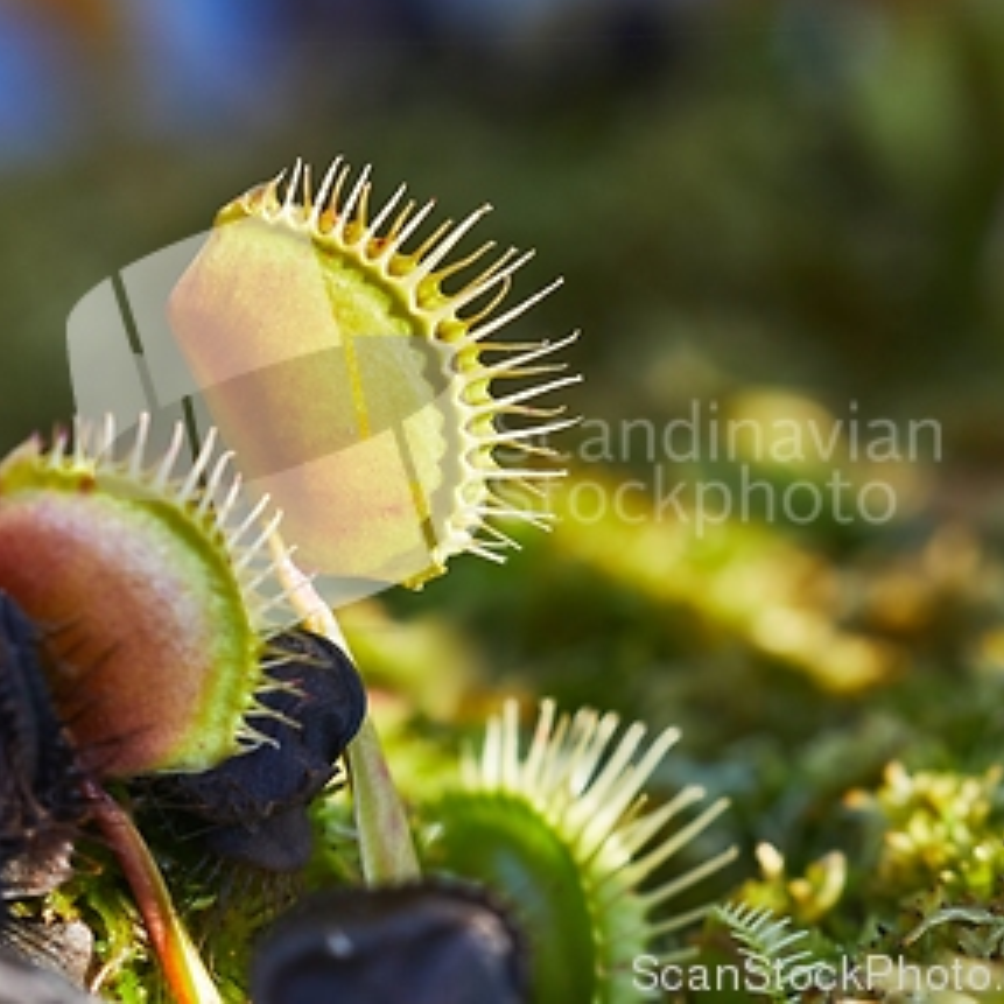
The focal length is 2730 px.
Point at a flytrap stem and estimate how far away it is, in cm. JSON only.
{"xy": [358, 753], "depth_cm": 15.9}
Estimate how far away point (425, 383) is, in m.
0.154
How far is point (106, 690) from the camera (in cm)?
14.6
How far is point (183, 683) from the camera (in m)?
0.146
